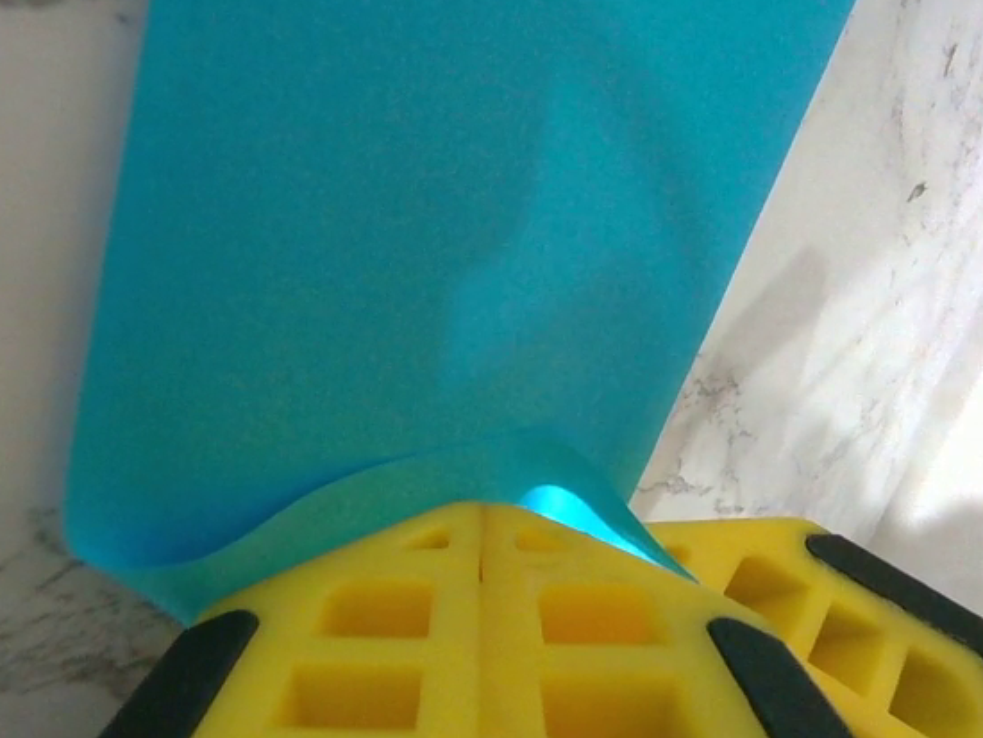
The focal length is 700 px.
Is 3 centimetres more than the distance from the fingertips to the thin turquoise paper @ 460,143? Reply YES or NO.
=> NO.
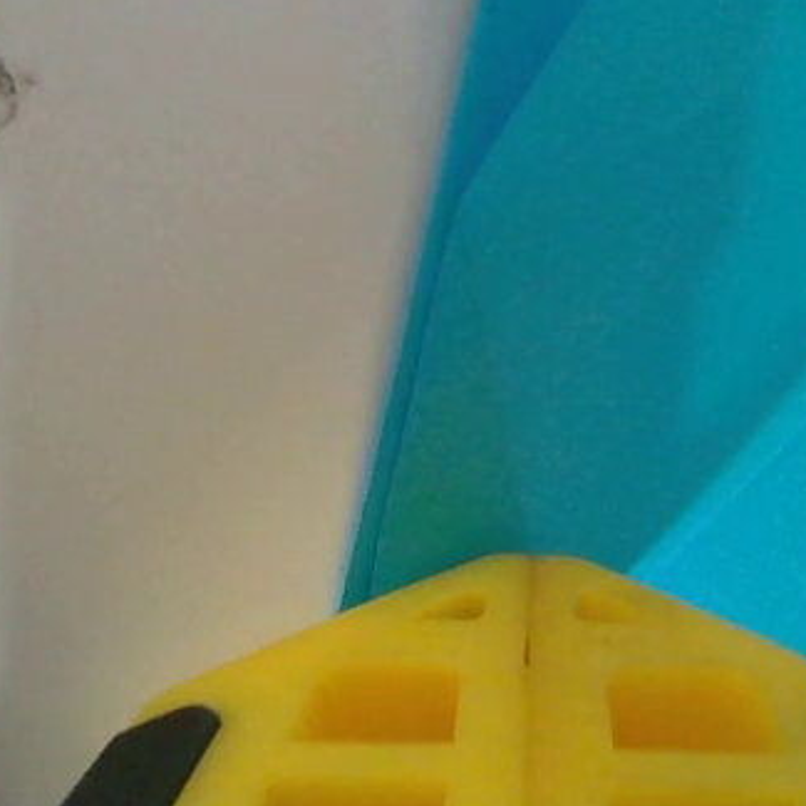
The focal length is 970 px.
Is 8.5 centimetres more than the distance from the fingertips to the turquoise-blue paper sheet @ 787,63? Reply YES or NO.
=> YES.
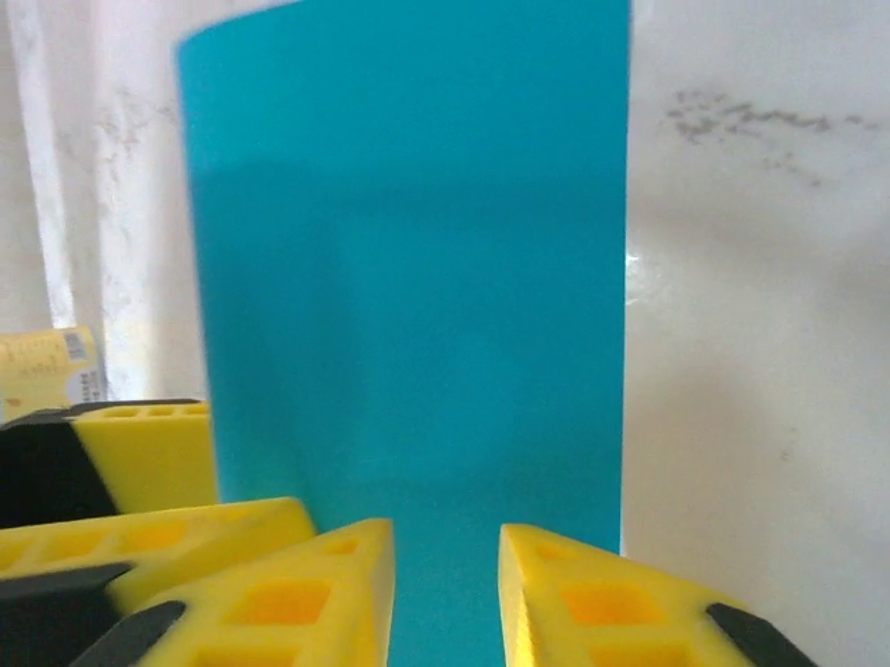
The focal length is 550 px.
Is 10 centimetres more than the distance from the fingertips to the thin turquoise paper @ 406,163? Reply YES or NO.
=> YES.
